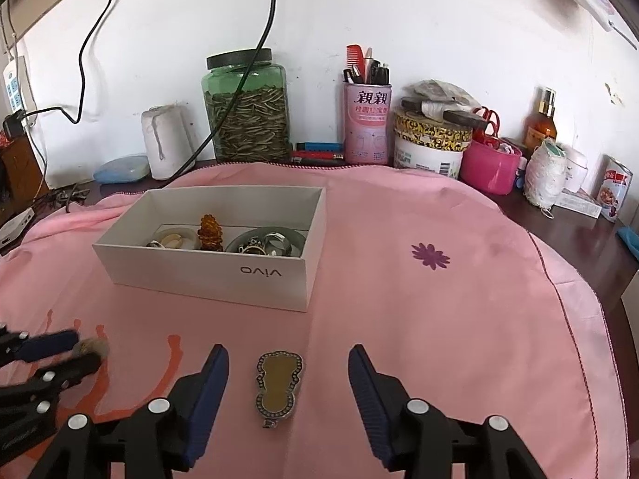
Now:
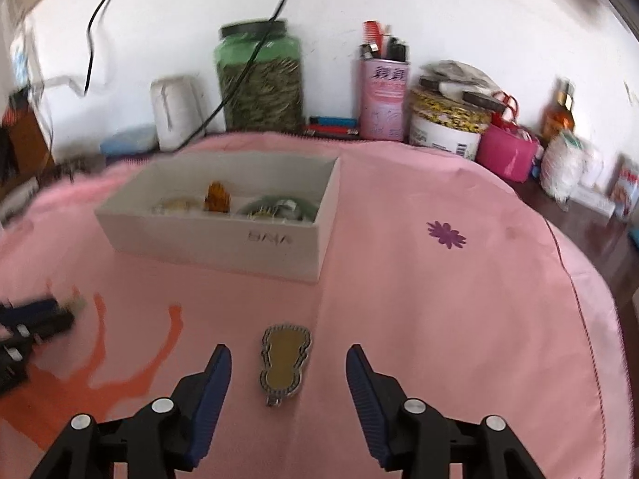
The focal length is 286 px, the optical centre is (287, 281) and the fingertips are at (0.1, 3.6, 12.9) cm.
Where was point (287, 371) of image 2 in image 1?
[281, 395]
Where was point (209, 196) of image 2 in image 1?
[202, 229]
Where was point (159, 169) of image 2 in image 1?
[153, 200]
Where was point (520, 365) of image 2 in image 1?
[508, 376]
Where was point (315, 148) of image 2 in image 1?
[302, 176]
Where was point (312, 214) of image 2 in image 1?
[299, 245]
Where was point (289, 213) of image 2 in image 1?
[278, 244]
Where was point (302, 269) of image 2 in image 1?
[292, 299]
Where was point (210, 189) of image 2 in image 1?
[203, 221]
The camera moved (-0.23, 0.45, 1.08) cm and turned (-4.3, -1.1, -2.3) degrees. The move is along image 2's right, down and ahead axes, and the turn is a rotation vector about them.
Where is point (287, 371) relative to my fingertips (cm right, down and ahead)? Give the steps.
In image 1: (281, 395)
Lens distortion: small
With the camera's turn undone = (281, 395) rotated by (4.3, 1.1, 2.3) degrees = (283, 371)
Disparity in x = 283 − 287 = -4 px, too small to triangulate
Depth ≈ 13.9 cm
Right of the camera = (x − centre x) × depth ÷ focal length = (287 − 287) × 13.9 ÷ 286 = 0.0 cm
Down from the camera = (y − centre y) × depth ÷ focal length = (371 − 281) × 13.9 ÷ 286 = 4.4 cm
From the fingertips = (right, down, depth) − fingertips = (0.0, 4.4, 13.9) − (0.1, 3.6, 12.9) = (-0.1, 0.8, 1.0) cm
Would the fingertips close on that exact spot? maybe
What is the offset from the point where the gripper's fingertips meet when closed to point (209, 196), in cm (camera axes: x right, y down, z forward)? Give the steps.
In image 1: (202, 229)
Lens distortion: small
With the camera's turn undone = (202, 229) rotated by (4.3, 1.1, 2.3) degrees = (209, 204)
Disparity in y = 204 − 196 = 8 px, too small to triangulate
Depth ≈ 23.1 cm
Right of the camera ≈ -6.7 cm
Down from the camera ≈ -7.3 cm
From the fingertips = (right, down, depth) − fingertips = (-6.7, -7.3, 23.1) − (0.1, 3.6, 12.9) = (-6.8, -10.9, 10.2) cm
Would the fingertips close on that exact spot? no
